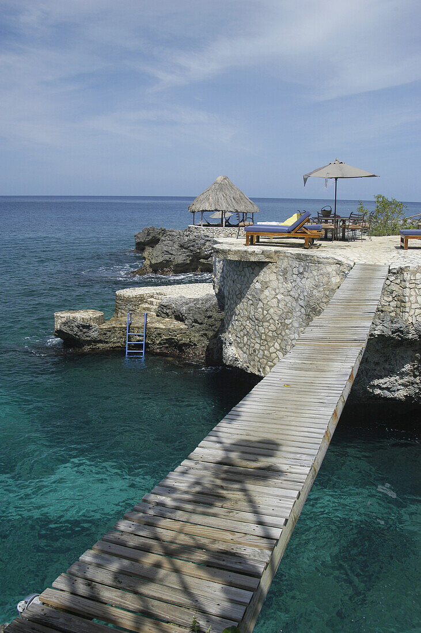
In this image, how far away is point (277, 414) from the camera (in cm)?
510

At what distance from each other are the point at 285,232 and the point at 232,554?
8366 mm

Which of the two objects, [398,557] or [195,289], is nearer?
[398,557]

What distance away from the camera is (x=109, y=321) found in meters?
15.8

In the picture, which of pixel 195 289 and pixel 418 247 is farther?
pixel 195 289

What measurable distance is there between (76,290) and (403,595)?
21.3 meters

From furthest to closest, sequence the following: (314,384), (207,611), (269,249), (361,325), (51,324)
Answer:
(51,324)
(269,249)
(361,325)
(314,384)
(207,611)

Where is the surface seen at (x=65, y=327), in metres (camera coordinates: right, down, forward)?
(-4.68, 0.34, 14.97)

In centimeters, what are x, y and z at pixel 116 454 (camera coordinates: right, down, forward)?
(-187, 273, 917)

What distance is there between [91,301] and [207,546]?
19.6m

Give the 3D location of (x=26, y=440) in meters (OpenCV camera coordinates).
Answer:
(-3.81, 2.57, 9.60)

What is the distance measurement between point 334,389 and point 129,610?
11.2 ft

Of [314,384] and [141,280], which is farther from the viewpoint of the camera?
[141,280]

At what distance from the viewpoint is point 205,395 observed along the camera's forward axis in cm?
1181

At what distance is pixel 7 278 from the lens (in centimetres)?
2806

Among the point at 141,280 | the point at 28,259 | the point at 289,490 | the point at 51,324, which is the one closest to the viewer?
the point at 289,490

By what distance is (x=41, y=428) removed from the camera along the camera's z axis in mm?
10086

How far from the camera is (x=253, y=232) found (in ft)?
35.7

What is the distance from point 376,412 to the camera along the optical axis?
10078mm

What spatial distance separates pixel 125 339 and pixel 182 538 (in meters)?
12.1

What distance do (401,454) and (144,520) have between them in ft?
22.8

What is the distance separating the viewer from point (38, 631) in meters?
2.72

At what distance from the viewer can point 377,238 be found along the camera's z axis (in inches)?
606
